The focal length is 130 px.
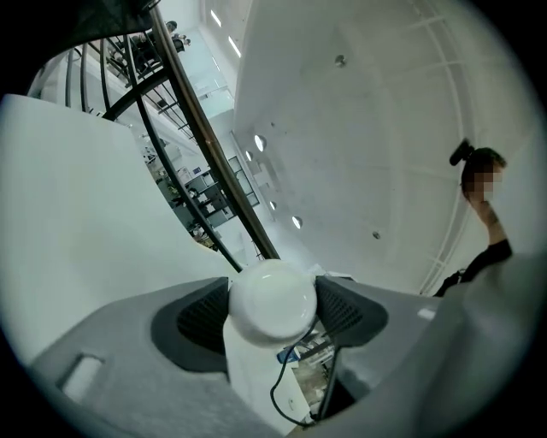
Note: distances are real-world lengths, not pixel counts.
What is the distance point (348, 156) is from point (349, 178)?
0.613 meters

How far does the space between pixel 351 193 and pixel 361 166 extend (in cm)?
86.6

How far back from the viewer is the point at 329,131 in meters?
2.809

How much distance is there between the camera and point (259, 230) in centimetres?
63.4

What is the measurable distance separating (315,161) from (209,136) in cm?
398.8

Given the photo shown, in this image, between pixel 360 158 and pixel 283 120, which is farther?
pixel 283 120

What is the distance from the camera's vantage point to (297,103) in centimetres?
291.4

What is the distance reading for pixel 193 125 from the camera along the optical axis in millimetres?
402

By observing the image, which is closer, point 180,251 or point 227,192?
point 180,251

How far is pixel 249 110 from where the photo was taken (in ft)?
12.503

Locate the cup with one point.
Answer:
(271, 298)

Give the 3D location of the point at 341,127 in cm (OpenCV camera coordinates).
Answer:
(161.7, -212.7, 248.1)

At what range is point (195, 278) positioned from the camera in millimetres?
331

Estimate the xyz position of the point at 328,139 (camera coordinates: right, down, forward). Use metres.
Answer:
(1.481, -2.078, 2.985)

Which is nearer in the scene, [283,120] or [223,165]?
[223,165]

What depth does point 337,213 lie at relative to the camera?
4.180m

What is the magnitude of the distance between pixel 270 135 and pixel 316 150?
2302mm

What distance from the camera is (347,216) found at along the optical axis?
379.6 cm
